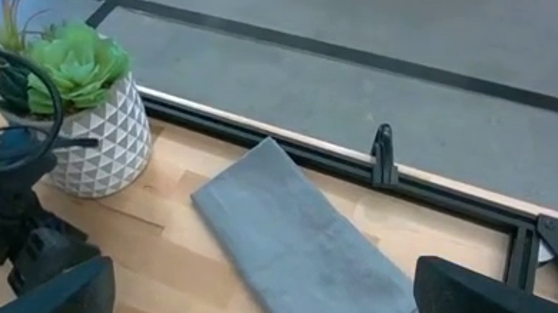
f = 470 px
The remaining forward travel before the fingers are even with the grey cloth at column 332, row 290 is 28 cm.
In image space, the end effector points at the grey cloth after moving down.
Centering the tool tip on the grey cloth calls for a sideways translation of 8 cm right.
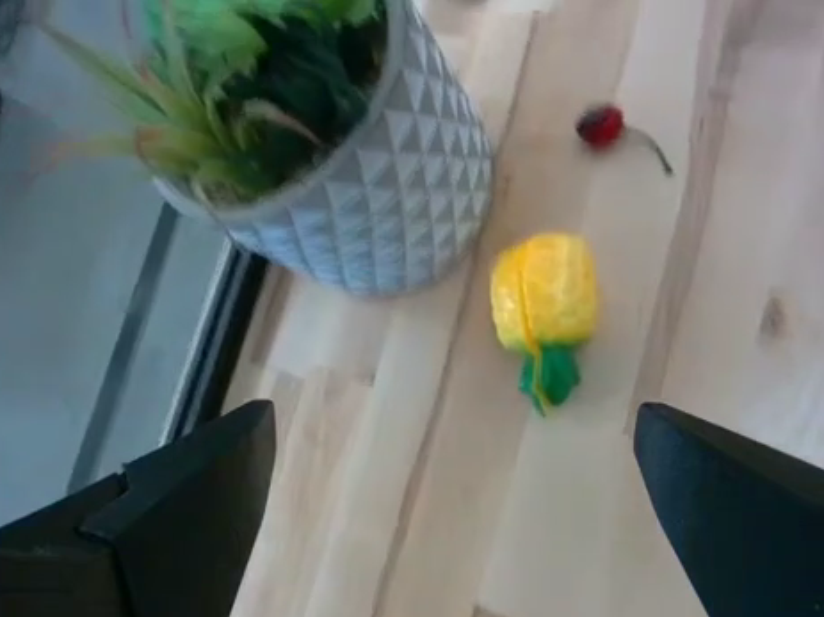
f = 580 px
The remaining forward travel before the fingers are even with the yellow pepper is 15 cm.
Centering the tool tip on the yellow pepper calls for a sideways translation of 5 cm right.
